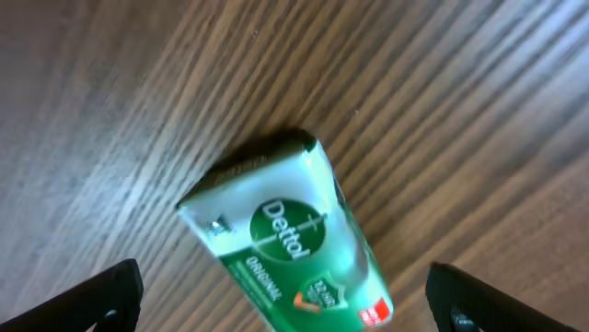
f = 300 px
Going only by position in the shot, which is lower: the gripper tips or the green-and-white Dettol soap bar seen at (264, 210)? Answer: the gripper tips
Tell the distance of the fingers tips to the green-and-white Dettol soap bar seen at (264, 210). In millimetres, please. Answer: 23
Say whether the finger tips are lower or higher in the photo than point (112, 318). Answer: higher
